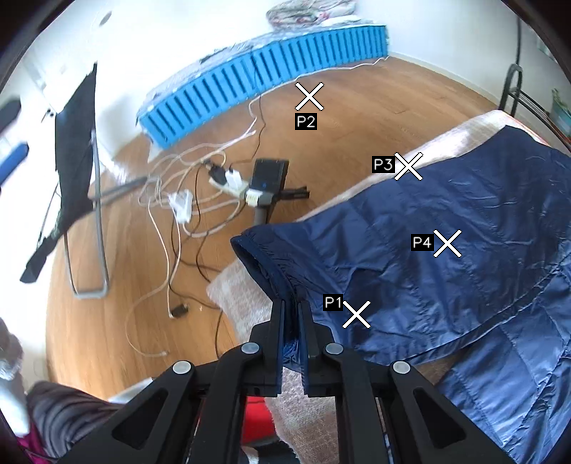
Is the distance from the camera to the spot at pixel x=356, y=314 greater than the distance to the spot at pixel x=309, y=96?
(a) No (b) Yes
(a)
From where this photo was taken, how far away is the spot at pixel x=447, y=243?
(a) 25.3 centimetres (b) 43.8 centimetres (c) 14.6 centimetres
(c)
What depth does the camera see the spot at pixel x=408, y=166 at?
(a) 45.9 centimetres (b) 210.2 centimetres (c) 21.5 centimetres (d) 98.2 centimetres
(c)
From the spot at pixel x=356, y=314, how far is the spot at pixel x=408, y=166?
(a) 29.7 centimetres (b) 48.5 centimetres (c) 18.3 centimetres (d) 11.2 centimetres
(c)
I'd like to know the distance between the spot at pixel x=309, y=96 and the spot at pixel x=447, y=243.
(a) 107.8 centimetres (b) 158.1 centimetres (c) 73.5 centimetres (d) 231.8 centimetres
(a)
